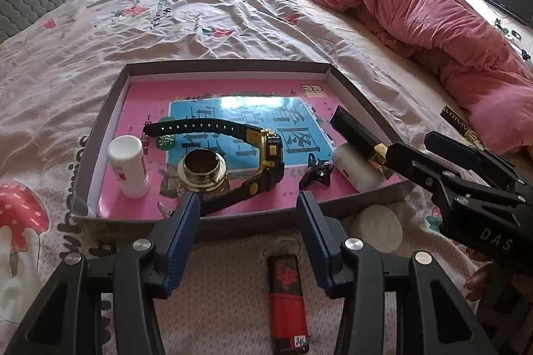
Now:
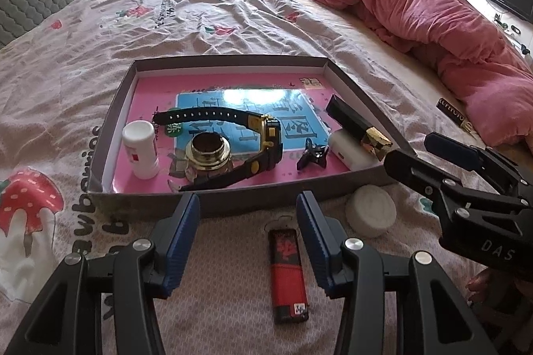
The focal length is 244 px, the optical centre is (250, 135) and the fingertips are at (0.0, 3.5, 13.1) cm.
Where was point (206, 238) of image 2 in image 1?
[200, 265]
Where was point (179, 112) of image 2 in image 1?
[171, 123]
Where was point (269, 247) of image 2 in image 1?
[268, 273]
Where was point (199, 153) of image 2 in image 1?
[192, 174]
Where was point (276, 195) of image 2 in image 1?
[275, 218]
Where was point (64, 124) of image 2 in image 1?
[52, 132]
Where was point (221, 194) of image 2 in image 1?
[216, 221]
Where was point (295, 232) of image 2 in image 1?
[296, 257]
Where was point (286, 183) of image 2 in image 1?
[287, 208]
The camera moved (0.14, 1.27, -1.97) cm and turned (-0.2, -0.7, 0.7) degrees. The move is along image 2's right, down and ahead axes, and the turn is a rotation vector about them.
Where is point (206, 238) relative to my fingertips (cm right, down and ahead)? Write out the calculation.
Same point in image 1: (200, 265)
Lens distortion: too large to triangulate
Depth by eye ≈ 17.1 cm
Right of the camera ≈ -3.3 cm
Down from the camera ≈ 7.8 cm
From the fingertips = (right, down, depth) − fingertips = (-3.3, 7.8, 17.1) − (0.0, 3.5, 13.1) = (-3.3, 4.3, 4.0) cm
Would the fingertips close on that exact spot? no
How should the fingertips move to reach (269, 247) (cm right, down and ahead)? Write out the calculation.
Same point in image 1: (268, 273)
Lens distortion: too large to triangulate
Depth by eye ≈ 17.5 cm
Right of the camera ≈ 1.5 cm
Down from the camera ≈ 8.7 cm
From the fingertips = (right, down, depth) − fingertips = (1.5, 8.7, 17.5) − (0.0, 3.5, 13.1) = (1.5, 5.2, 4.4) cm
Would the fingertips close on that exact spot? no
